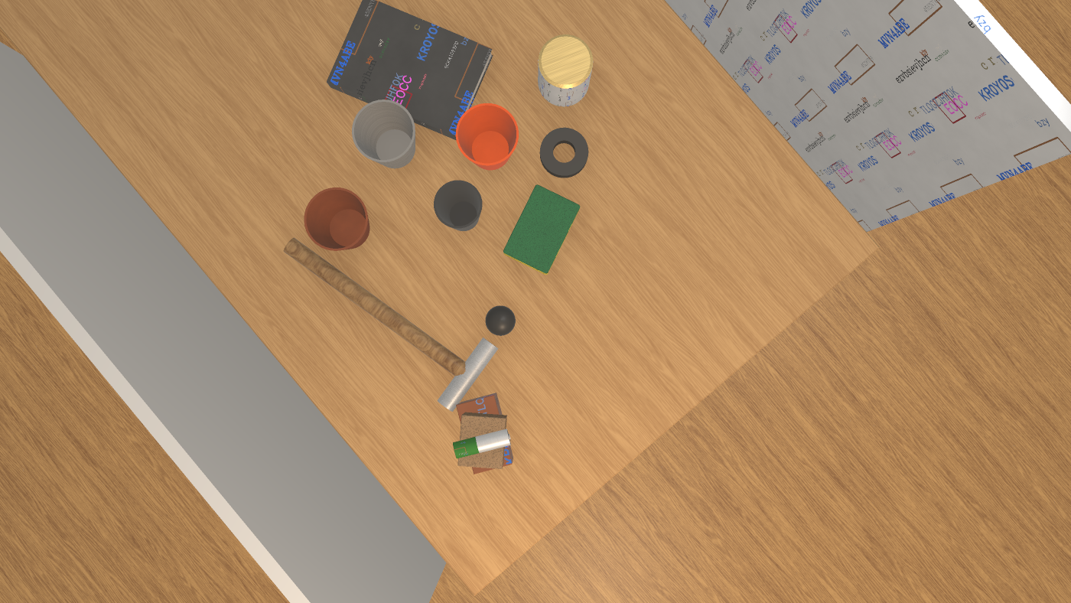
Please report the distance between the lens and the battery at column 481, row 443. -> about 1.30m
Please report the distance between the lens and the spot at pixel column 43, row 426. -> about 2.28m
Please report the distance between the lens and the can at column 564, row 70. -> about 1.40m
